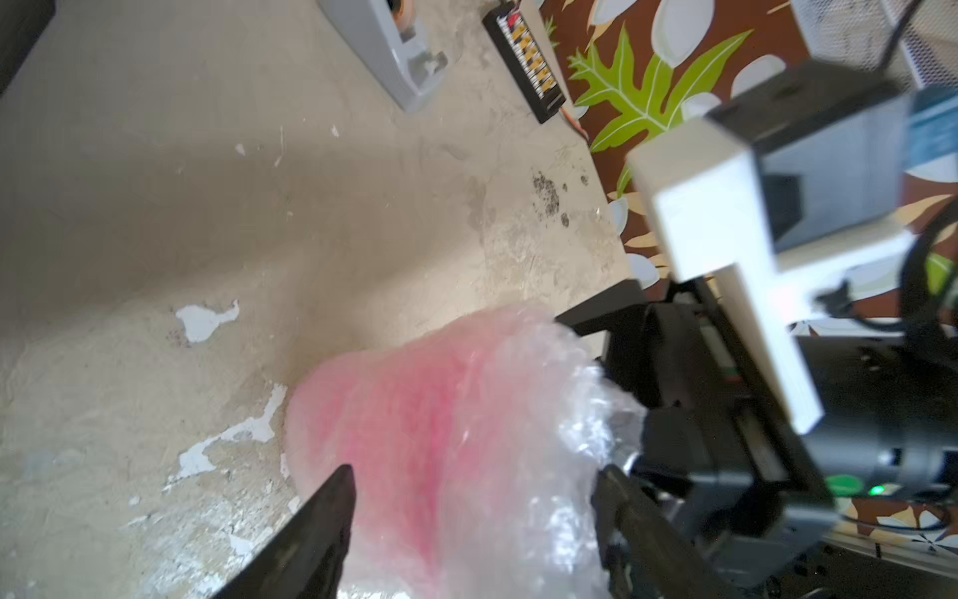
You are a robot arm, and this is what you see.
Tell me the along-axis distance from the gripper's tips to the grey tape dispenser @ (384, 52). Report lengths in centimetres. Digits only.
=> 28.5
Does the end effector have to travel left to line up with the grey tape dispenser @ (384, 52)? Answer yes or no.
=> Yes.
The grey tape dispenser @ (384, 52): does the gripper go up or down in its camera picture to point straight at it?
=> up
